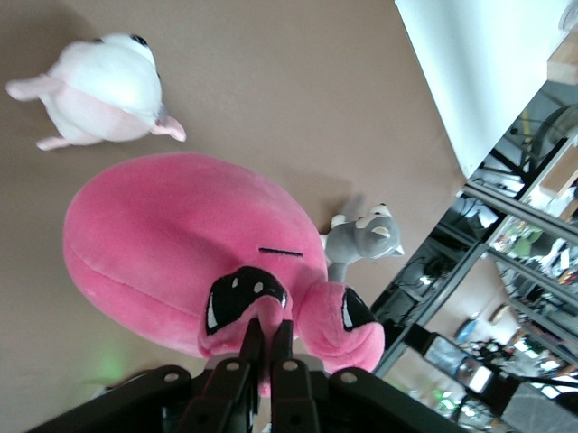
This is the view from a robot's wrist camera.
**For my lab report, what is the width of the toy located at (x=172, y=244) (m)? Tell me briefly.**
My estimate is 0.181 meters.

